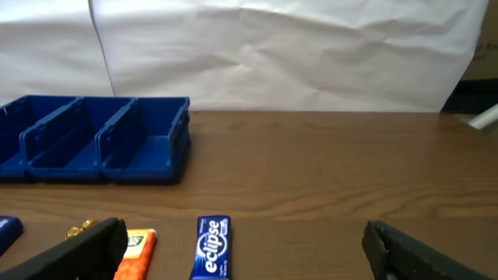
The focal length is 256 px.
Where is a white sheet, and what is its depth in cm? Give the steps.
Pixel: (272, 53)
Edges: (108, 55), (472, 55)
Apparent size = 472 - 108 = 364 px
Actual size: about 79.9 cm
Distance from the camera = focal length * actual size / apparent size = 256 * 79.9 / 364 = 56.2 cm
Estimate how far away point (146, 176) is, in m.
0.36
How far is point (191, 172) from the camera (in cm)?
41.0
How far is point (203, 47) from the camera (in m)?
0.55
